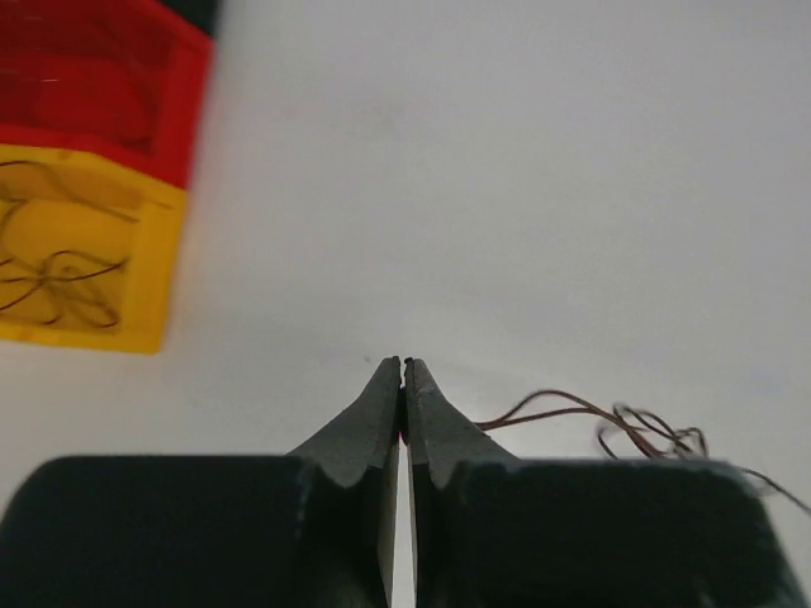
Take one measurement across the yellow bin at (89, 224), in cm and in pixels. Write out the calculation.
Physical span: about 12.0 cm
Edges: (78, 346), (94, 155)
Span in pixels = sqrt((94 - 78)^2 + (346 - 155)^2) = 192 px
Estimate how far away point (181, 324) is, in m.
0.371
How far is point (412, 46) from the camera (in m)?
0.415
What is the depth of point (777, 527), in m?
0.369
